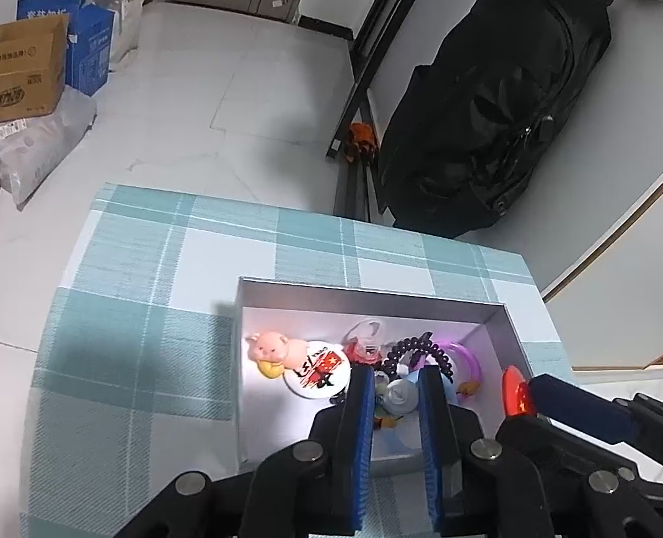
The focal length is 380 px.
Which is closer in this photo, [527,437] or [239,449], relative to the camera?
[527,437]

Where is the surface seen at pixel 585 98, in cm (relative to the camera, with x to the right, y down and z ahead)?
(34.1, -24.7, 40.7)

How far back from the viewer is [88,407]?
17.7 centimetres

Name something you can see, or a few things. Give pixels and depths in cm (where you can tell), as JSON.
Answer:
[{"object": "grey box", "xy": [370, 293], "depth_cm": 22.1}, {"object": "small clear ring-like trinket", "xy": [398, 394]}, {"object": "pink pig", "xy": [269, 349], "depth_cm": 22.1}, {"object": "black bag", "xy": [494, 111], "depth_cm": 41.2}, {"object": "teal checked tablecloth", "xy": [147, 334], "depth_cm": 22.0}, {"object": "white badge", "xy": [320, 374], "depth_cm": 23.2}]

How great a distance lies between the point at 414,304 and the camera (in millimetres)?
235

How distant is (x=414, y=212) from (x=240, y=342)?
0.45 m

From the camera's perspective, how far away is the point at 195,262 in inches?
10.55

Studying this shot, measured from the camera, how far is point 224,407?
20.9cm

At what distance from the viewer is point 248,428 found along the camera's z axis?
8.07 inches

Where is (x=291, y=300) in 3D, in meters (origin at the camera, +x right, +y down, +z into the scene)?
(-0.023, 0.018, 0.216)

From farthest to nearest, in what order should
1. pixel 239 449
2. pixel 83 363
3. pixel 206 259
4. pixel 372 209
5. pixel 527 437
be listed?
pixel 372 209
pixel 206 259
pixel 83 363
pixel 239 449
pixel 527 437

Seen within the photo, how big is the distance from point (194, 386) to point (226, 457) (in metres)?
0.05

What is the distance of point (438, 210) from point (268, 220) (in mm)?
306

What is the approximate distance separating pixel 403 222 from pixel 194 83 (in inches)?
42.16

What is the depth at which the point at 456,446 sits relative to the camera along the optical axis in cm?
7.3

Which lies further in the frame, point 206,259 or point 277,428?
point 206,259

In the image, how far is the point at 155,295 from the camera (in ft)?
0.78

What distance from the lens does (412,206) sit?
0.57 metres
